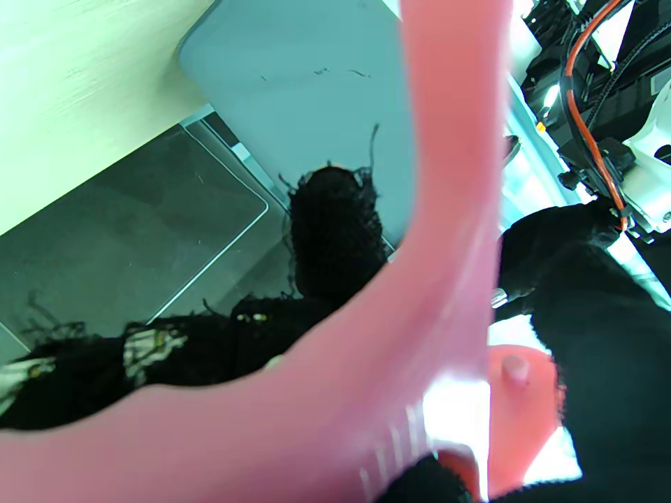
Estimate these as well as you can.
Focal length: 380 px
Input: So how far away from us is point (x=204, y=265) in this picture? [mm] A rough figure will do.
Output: 474 mm
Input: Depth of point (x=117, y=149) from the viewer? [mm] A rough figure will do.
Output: 366 mm
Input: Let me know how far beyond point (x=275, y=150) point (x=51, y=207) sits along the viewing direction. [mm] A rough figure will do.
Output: 90 mm
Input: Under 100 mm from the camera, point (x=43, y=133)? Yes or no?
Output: no
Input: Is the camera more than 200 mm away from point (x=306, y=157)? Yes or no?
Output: yes
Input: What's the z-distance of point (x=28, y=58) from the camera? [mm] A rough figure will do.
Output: 190 mm
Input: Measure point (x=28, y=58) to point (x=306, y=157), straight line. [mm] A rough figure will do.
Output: 191 mm
